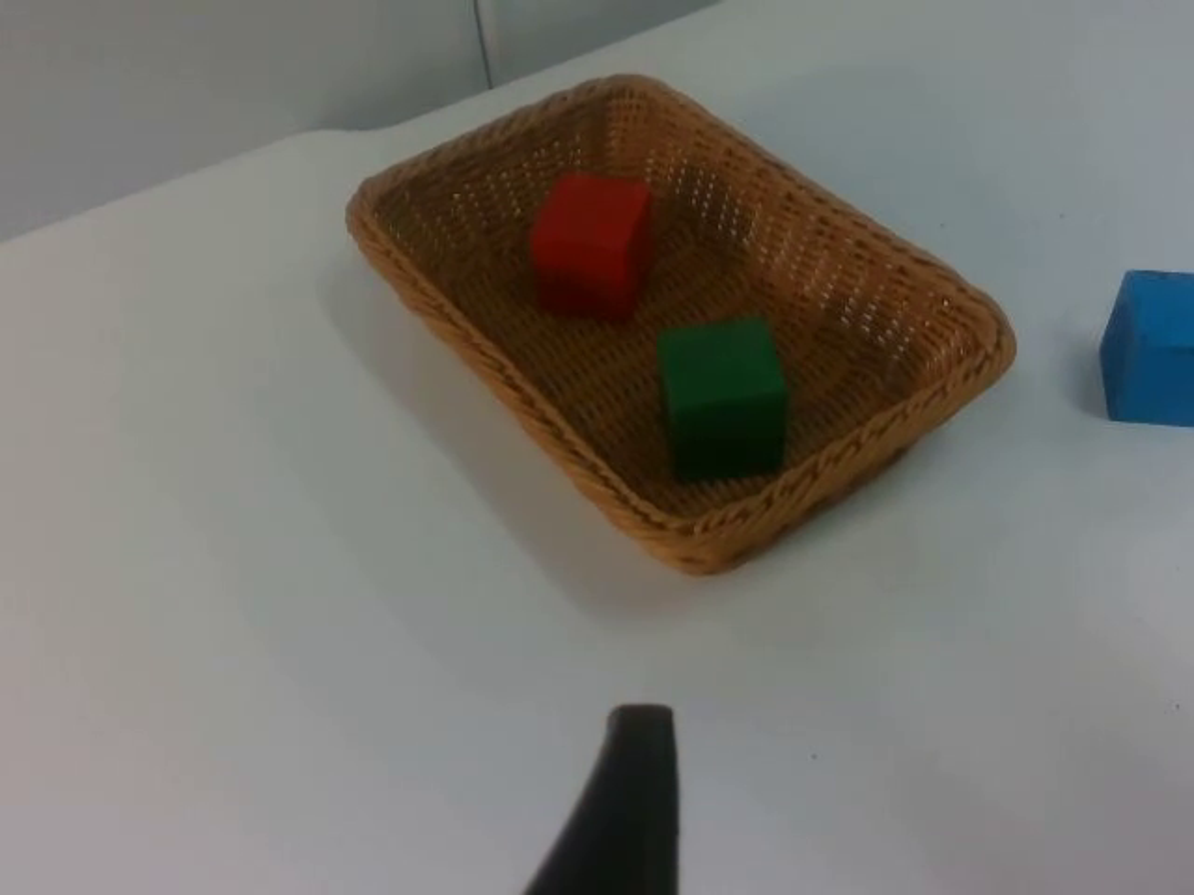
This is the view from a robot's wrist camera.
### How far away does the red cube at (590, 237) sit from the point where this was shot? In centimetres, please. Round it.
Depth: 54 centimetres.

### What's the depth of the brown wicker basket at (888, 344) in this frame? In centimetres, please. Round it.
Its depth is about 53 centimetres.

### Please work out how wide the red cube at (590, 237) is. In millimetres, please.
roughly 59 millimetres

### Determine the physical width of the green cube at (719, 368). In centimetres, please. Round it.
About 5 centimetres across.

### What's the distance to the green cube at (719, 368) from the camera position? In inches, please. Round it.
19 inches, roughly.

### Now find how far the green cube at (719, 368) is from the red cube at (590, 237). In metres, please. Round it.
Roughly 0.11 metres.

